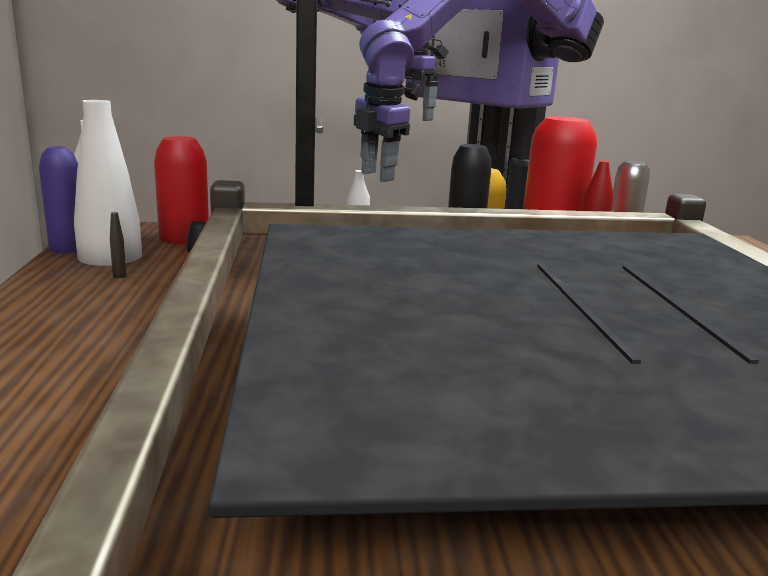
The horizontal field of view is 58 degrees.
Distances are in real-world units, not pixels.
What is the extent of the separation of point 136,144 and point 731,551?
2.56m

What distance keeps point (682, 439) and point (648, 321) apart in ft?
0.73

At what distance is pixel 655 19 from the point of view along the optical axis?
105.69 inches

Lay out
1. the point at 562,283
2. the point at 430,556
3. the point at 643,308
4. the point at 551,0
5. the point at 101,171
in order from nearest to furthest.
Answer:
the point at 430,556, the point at 643,308, the point at 562,283, the point at 101,171, the point at 551,0

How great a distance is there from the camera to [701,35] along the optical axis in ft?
8.94

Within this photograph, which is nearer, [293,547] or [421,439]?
[421,439]

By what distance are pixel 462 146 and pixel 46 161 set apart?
673mm

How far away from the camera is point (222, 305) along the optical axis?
965 mm

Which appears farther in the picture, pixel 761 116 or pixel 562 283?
pixel 761 116

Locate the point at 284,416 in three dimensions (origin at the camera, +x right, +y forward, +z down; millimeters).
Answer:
(-69, 475, 89)

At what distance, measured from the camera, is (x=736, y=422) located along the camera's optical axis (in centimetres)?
49.9

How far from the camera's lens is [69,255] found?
113.6 cm

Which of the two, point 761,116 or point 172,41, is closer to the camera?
point 172,41

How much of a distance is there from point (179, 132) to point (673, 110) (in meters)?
1.99

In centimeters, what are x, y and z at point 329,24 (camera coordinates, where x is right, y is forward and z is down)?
(-20.4, 257.2, -98.6)

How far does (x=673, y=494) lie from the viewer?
16.35 inches

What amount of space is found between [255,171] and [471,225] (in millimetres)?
1782

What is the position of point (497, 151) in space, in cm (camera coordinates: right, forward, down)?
(30.1, 182.6, -36.2)

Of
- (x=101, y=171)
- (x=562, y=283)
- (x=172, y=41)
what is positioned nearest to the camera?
(x=562, y=283)

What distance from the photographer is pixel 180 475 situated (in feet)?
1.95

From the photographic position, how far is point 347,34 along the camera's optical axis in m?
2.59

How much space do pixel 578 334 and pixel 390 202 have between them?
87.97 inches

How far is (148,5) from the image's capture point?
8.167 feet
